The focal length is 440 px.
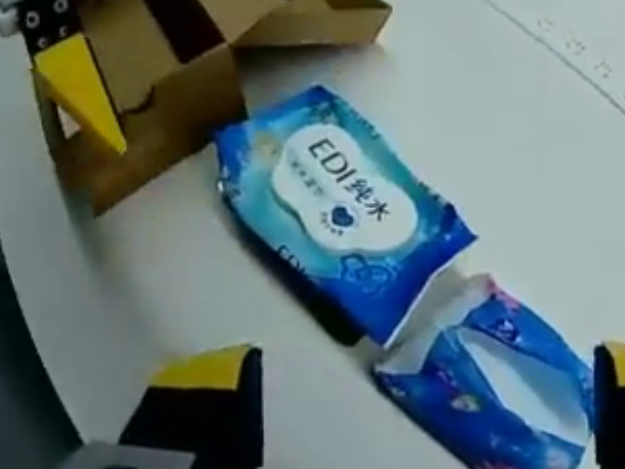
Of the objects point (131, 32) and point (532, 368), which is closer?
point (532, 368)

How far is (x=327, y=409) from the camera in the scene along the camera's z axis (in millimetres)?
283

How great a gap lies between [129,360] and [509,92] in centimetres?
40.1

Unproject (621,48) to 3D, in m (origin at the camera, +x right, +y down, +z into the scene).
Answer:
(0.349, -0.209, 0.377)

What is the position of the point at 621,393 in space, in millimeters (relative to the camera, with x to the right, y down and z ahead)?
(63, 38, 73)

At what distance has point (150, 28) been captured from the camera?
0.42 meters

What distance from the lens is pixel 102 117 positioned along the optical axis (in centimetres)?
14.4

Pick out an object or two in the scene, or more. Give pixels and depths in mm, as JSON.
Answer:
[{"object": "larger blue pack", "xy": [343, 204], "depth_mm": 288}, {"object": "open brown shoe box", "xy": [179, 23], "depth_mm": 384}]

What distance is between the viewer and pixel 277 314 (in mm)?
310

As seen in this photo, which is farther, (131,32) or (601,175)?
(131,32)

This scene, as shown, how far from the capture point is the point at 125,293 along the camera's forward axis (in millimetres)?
323

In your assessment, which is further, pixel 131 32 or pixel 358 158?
pixel 131 32

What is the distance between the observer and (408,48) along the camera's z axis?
389 mm

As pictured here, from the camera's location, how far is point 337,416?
28.1 centimetres

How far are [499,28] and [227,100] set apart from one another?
0.963ft

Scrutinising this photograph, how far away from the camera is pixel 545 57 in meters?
0.38

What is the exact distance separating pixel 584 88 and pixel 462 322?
292mm

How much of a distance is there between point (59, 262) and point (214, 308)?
0.15 m
